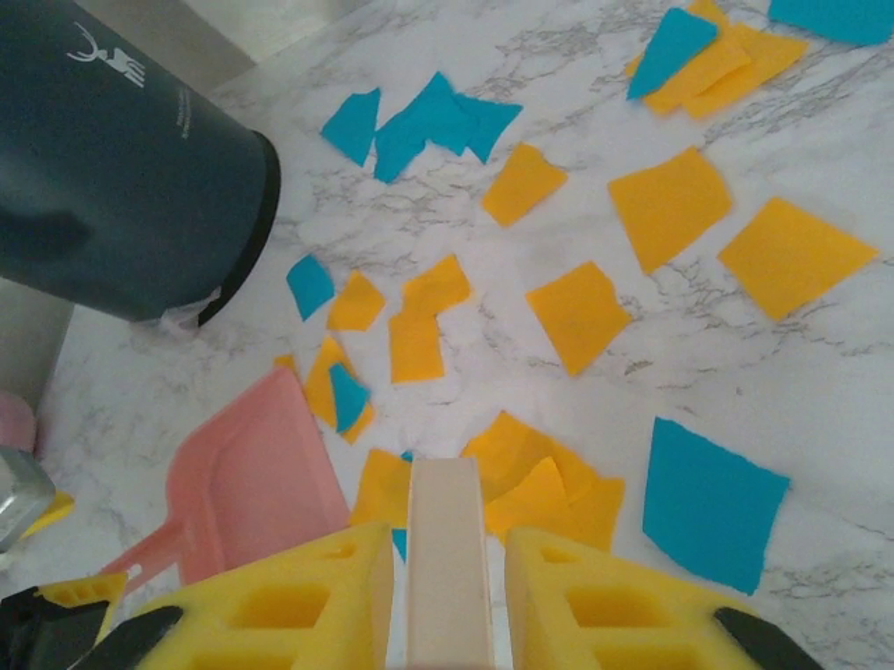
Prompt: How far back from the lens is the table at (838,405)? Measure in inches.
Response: I'd estimate 9.2 inches.

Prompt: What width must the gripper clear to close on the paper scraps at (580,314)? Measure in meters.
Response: 0.044 meters

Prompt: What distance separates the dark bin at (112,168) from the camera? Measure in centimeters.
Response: Looks like 39.7 centimeters.

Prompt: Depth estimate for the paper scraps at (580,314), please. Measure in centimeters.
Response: The paper scraps at (580,314) sits about 31.2 centimeters away.

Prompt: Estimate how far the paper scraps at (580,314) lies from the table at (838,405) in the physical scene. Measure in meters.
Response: They're about 0.128 meters apart.

